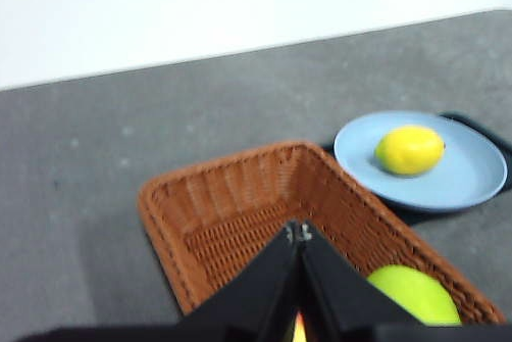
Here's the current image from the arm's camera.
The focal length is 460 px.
Viewing this photo on a small screen that starts at the top and scrolls down, which of the green apple located at [418, 292] or the yellow lemon located at [409, 149] comes into view first? Format: JSON
Answer: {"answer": "the yellow lemon"}
If the green apple located at [418, 292] gets picked up only if it is not farther from the camera than the yellow lemon located at [409, 149], does the green apple located at [418, 292] get picked up? Format: JSON
Answer: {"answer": "yes"}
